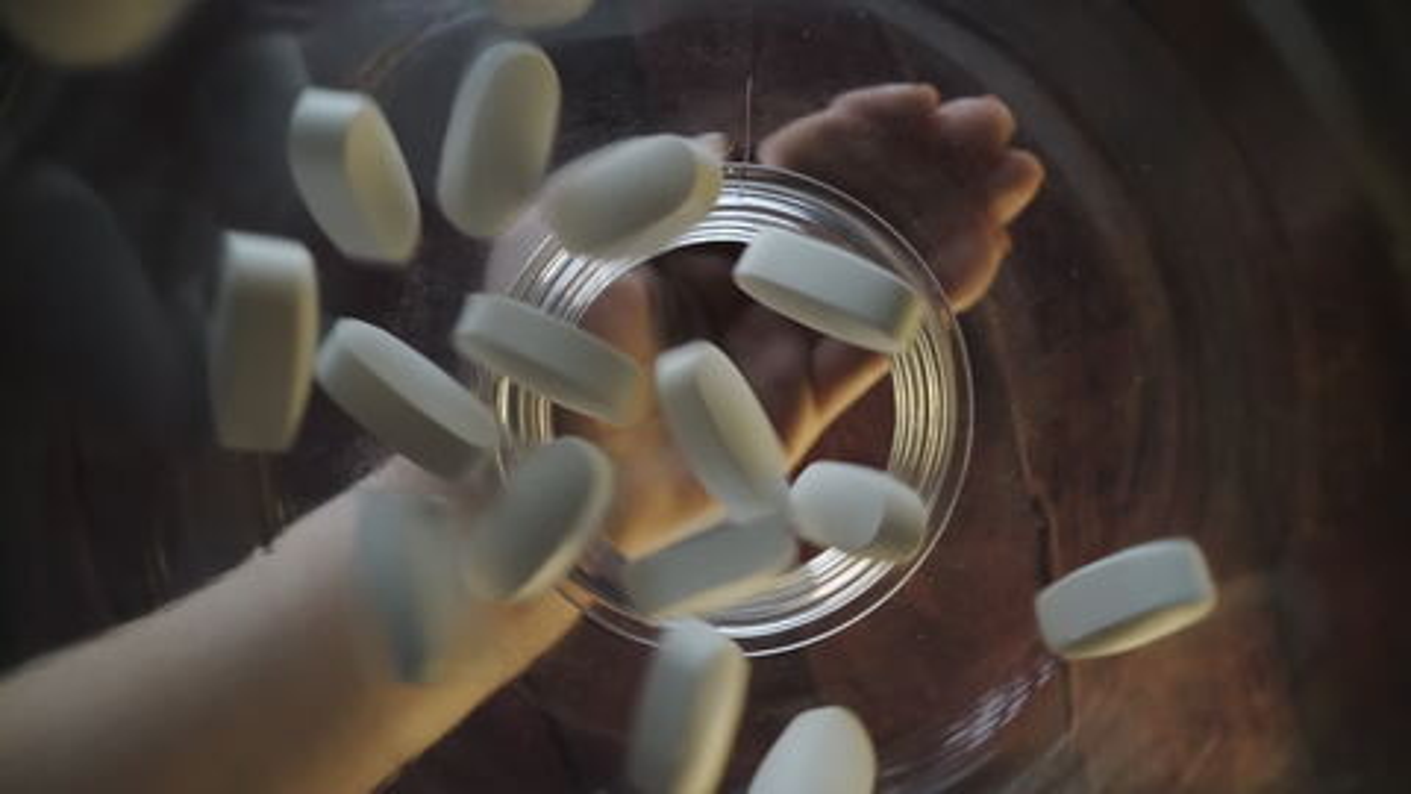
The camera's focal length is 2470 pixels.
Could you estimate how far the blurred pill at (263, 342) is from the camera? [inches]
Around 8 inches.
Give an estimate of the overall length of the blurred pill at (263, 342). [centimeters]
It measures roughly 2 centimeters.
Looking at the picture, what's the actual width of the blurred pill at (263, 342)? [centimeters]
It's about 1 centimeter across.
